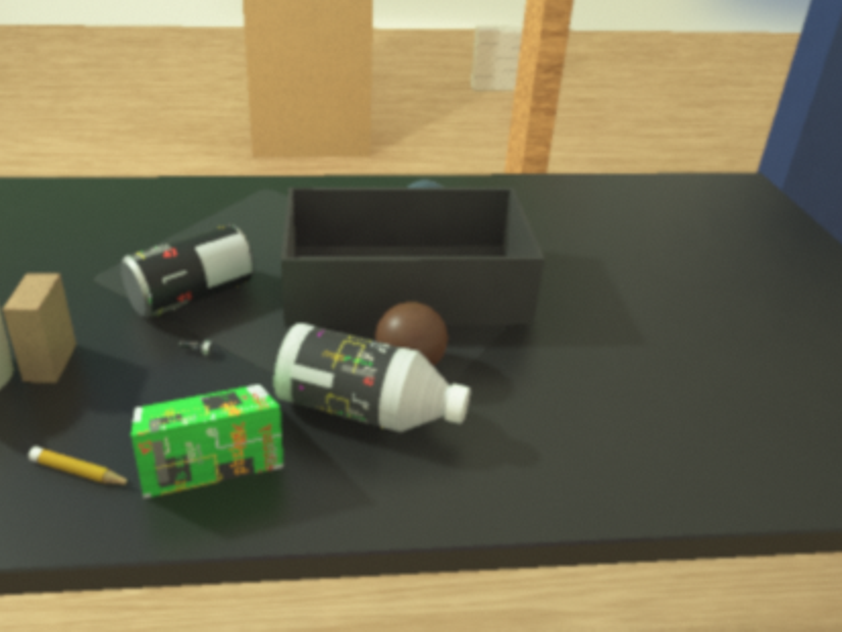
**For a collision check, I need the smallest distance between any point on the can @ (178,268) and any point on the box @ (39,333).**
6.7 cm

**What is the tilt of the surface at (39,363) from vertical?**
0 degrees

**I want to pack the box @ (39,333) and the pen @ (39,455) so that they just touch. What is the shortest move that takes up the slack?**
8.9 cm

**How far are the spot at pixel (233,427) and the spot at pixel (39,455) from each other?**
16.5 cm

